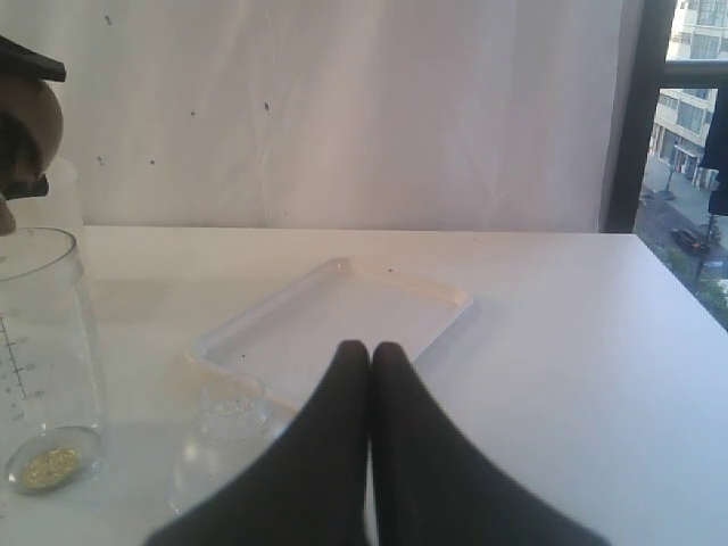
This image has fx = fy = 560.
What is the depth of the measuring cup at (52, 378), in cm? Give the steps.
Real size ~ 16.4 cm
Opposite edges: (52, 230), (52, 489)
Size in pixels = 489 - 230 = 259 px
Distance from the camera = focal length * real size / size in pixels = 560 * 16.4 / 259 = 35.5 cm
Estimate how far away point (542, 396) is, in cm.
43.2
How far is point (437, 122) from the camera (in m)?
0.692
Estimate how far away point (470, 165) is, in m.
0.711
